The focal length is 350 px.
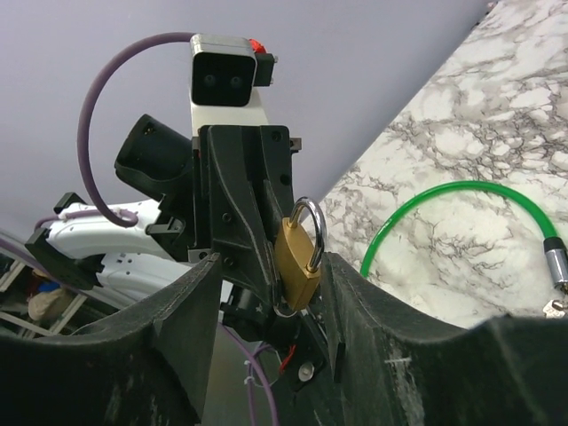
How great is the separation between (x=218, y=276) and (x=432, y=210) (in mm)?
469

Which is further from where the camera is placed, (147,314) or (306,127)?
(306,127)

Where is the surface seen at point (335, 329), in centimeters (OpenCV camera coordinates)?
(1.6, 3.8, 11.7)

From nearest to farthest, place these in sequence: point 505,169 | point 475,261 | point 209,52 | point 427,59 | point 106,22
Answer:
point 209,52 → point 475,261 → point 505,169 → point 106,22 → point 427,59

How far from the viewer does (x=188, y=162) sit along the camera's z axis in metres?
0.299

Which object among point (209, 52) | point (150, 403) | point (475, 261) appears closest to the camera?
point (150, 403)

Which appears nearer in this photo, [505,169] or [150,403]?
[150,403]

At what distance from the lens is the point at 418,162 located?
24.42 inches

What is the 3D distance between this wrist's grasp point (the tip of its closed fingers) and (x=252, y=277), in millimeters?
53

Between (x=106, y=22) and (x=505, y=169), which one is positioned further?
(x=106, y=22)

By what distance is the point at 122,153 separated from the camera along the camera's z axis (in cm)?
28.1

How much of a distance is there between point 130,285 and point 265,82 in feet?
1.246

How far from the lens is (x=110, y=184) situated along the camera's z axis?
27.38 inches

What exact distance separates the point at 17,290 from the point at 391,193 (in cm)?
258.6

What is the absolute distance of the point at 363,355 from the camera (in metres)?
0.072

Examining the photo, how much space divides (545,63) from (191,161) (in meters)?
0.577

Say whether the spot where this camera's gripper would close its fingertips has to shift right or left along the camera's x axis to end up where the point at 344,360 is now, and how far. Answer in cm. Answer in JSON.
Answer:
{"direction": "right", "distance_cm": 2.2}

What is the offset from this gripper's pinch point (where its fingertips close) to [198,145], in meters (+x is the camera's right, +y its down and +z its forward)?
(-0.054, -0.067, 0.087)

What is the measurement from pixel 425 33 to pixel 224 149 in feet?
2.443

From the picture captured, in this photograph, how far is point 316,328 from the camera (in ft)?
1.833

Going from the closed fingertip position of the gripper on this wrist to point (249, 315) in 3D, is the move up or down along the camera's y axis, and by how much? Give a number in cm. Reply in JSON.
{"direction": "down", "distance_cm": 12.6}

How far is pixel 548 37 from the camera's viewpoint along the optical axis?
566 mm

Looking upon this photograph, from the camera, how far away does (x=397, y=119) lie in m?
0.755

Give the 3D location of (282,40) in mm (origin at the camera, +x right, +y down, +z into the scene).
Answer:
(-8, -349, 689)

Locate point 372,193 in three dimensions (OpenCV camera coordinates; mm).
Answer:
(164, -41, 666)

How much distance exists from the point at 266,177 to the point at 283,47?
1.858 ft

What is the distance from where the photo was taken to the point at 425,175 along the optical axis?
589mm
